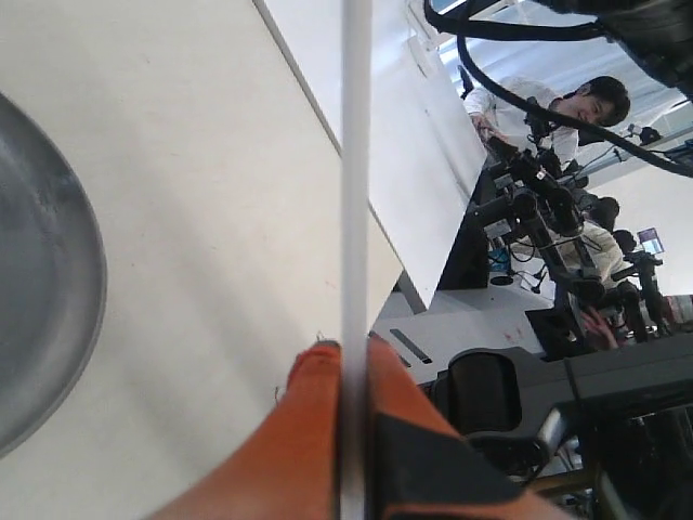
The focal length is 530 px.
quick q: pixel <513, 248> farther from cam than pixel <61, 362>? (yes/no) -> yes
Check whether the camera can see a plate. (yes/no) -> yes
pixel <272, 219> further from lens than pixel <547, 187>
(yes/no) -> no
